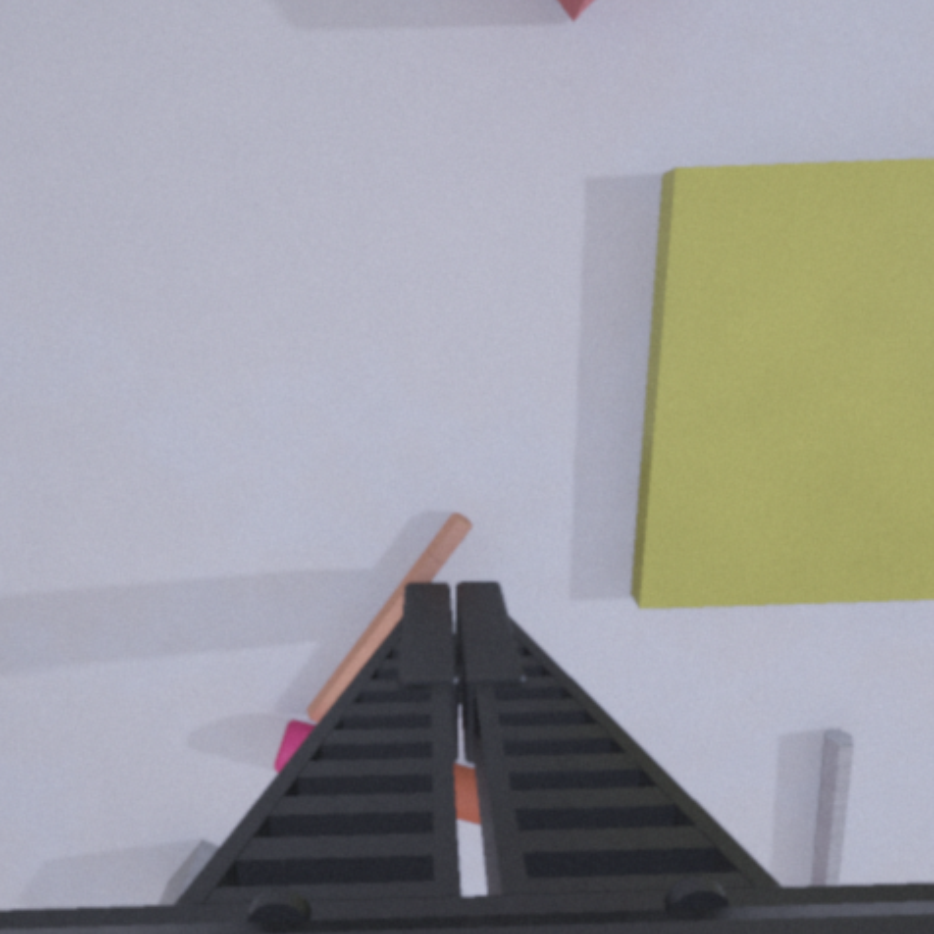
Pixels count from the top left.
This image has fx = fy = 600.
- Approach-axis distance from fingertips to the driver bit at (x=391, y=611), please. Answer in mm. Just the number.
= 6
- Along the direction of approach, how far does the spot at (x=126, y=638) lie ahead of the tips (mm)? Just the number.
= 12
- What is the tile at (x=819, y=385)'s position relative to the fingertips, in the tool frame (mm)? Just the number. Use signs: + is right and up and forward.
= [67, 46, 1]
